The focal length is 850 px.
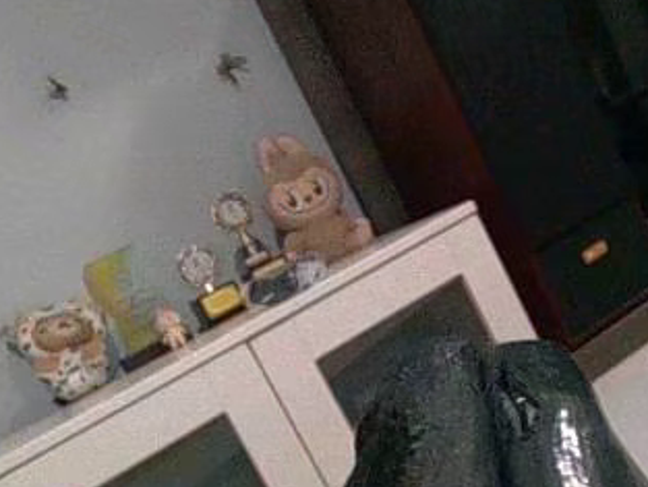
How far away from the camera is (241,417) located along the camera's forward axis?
1016 mm

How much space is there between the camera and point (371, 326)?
1.083m

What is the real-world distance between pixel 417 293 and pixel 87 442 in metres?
0.443

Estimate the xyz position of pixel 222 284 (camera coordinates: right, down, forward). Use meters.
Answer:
(-0.155, 0.067, 1.332)

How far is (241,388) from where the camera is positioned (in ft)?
3.348

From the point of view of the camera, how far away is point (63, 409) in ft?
4.058

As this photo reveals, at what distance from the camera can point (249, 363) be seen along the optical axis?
1.027 meters

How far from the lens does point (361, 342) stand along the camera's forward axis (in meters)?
1.082

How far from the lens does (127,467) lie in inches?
38.09

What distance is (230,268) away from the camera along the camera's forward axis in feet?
4.485

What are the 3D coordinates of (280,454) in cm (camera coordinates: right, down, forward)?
(-5.2, 25.9, 102.3)

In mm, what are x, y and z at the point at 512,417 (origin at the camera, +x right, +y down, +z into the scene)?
(17, 16, 74)

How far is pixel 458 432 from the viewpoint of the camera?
71mm
